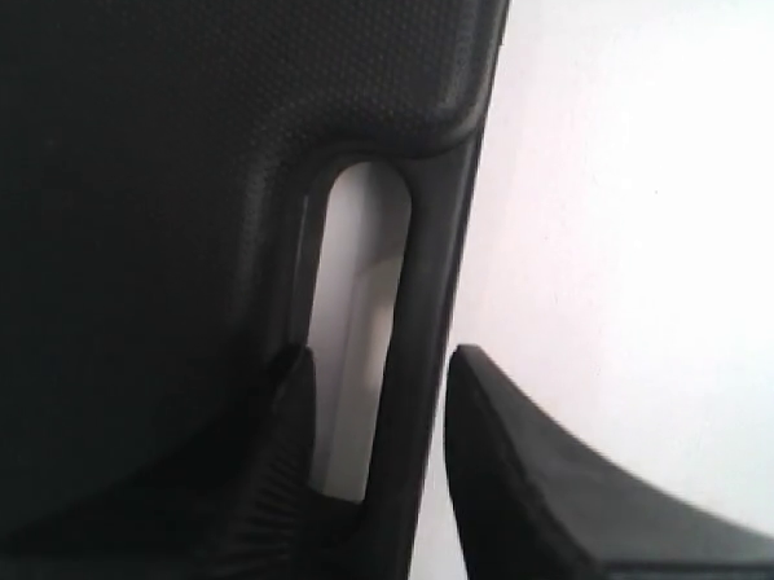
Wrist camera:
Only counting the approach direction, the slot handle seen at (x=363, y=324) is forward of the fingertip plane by 3 in.
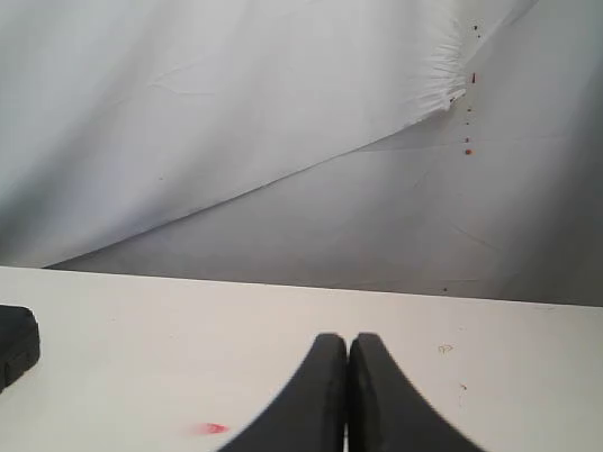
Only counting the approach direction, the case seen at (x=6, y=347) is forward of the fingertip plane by 12 in.
